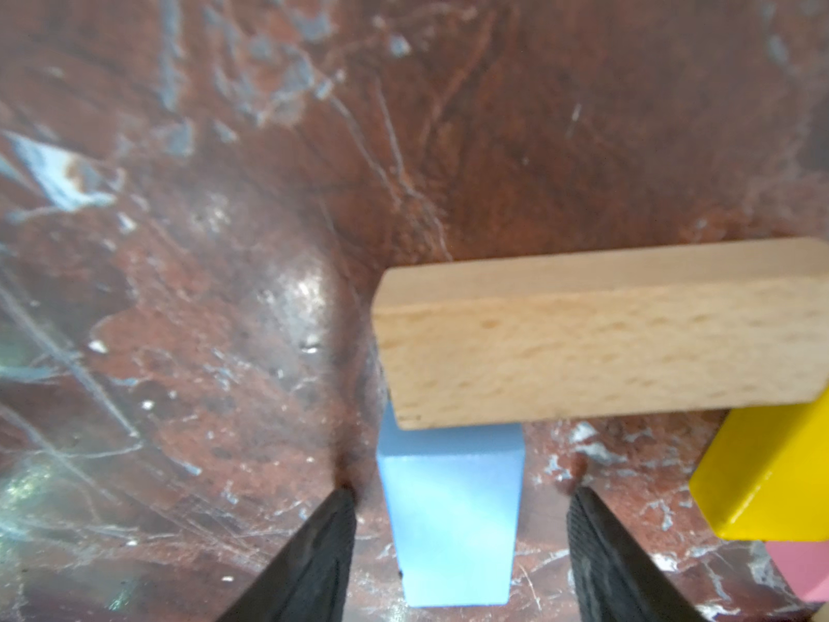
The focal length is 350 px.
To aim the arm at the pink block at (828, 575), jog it 9.8cm right and 1.3cm down.
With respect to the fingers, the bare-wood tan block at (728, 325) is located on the right.
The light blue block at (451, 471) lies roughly 3.4cm from the fingertips.
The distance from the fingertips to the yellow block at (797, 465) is 7.5cm.
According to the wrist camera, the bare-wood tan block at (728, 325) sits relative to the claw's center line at 6.2cm up.
